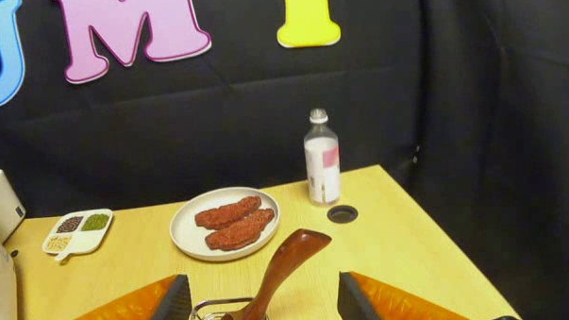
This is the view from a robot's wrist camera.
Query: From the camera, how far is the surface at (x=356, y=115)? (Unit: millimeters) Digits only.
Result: 818
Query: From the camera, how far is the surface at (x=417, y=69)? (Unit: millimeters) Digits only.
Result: 816
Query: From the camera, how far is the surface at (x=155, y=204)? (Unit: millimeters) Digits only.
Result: 754
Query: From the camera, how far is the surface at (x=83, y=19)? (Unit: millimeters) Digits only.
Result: 499
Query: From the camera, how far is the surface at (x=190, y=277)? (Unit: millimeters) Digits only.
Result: 423
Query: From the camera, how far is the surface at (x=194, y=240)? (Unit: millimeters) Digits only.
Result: 500
